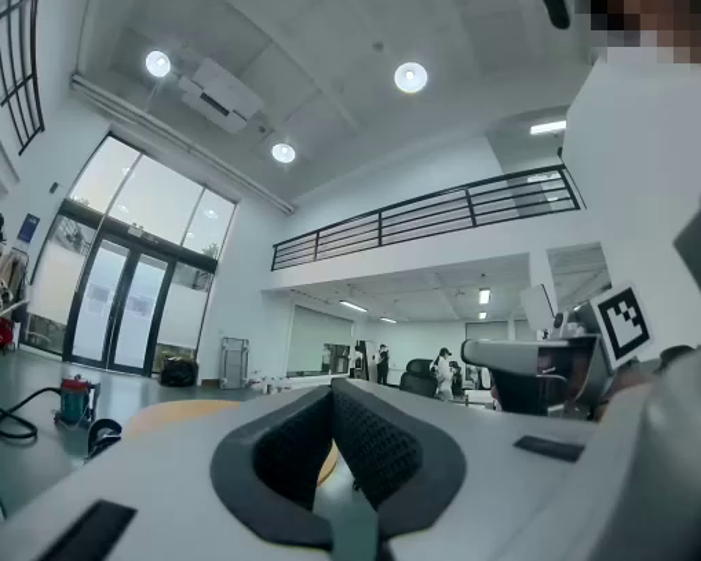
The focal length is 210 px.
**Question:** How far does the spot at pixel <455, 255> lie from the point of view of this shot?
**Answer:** about 243.1 cm

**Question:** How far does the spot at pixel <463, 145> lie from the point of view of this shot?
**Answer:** about 299.5 cm

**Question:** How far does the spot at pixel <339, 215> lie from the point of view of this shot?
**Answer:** about 406.6 cm

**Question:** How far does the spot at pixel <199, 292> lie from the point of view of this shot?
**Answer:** about 354.3 cm

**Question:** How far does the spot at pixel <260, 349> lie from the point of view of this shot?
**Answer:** about 429.3 cm

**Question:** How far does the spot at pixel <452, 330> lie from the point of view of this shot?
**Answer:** about 615.4 cm

